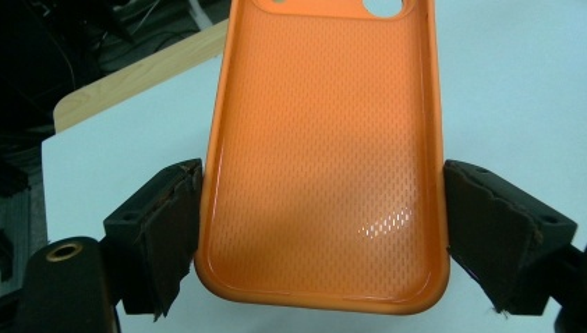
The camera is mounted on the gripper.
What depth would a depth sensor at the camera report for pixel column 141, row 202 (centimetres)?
6.6 cm.
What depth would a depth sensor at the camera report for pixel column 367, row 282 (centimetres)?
8.3 cm.
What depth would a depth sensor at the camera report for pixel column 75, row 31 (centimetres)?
143.5 cm.
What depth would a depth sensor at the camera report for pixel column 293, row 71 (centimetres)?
10.0 cm.
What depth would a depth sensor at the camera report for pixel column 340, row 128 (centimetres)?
9.4 cm.
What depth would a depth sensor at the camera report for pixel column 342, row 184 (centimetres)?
9.0 cm.
